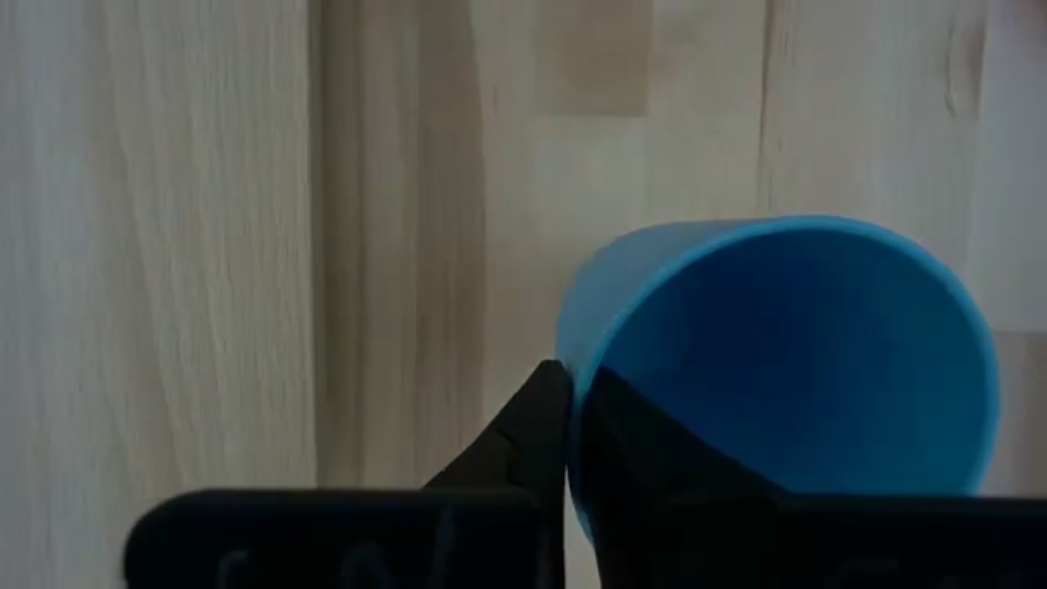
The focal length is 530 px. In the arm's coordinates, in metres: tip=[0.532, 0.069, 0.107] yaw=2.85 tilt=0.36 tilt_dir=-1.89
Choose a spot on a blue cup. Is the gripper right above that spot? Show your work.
Blue cup: at (790, 328)
Spot straight below the gripper: (551, 350)
Gap right in the picture ≈ 0.061 m
Gap up in the picture ≈ 0.011 m
Picture right, in the arm's axes = (cos(yaw), sin(yaw)) = (cos(2.85), sin(2.85)) = (-0.958, 0.287)
Picture up, in the arm's axes = (-sin(yaw), cos(yaw)) = (-0.287, -0.958)
Move = gap right · picture right + gap up · picture up = 0.061 · (-0.958, 0.287) + 0.011 · (-0.287, -0.958) = (-0.062, 0.007) m
Target = tip + move = (0.532, 0.069) + (-0.062, 0.007) = (0.470, 0.076) m
Distance to move = √((-0.062)² + 0.007²) = 0.062 m
Lined up (within 0.02 m)? 0.062 ≥ 0.02, so no
